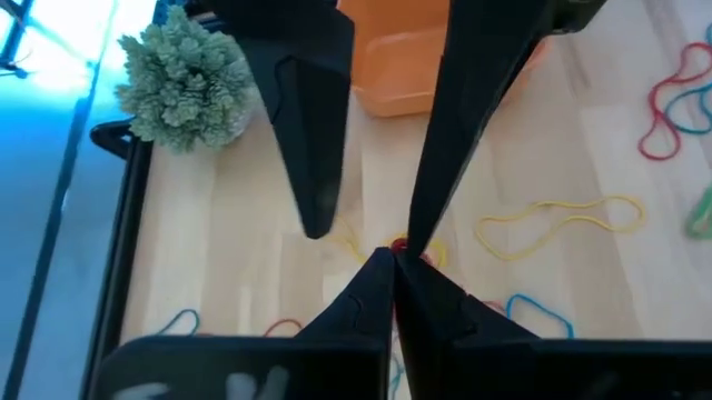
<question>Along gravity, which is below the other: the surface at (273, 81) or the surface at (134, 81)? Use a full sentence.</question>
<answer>The one that's lower is the surface at (134, 81).</answer>
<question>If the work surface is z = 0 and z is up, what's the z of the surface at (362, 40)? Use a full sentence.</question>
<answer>Measured up from the work surface, the surface at (362, 40) is at 0.9 inches.</answer>
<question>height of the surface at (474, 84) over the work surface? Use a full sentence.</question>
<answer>The surface at (474, 84) is 11.4 inches above the work surface.</answer>
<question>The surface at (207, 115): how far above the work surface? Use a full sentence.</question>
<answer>Measured up from the work surface, the surface at (207, 115) is at 3.5 inches.</answer>
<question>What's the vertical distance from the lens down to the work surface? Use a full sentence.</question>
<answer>The camera is 14.2 inches above the work surface.</answer>
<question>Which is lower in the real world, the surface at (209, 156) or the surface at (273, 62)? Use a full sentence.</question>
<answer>Of the surface at (209, 156) and the surface at (273, 62), the surface at (209, 156) is lower.</answer>
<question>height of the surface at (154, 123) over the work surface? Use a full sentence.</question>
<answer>The surface at (154, 123) is 4.0 inches above the work surface.</answer>
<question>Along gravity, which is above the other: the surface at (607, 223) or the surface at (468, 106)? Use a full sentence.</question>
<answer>Of the surface at (607, 223) and the surface at (468, 106), the surface at (468, 106) is higher.</answer>
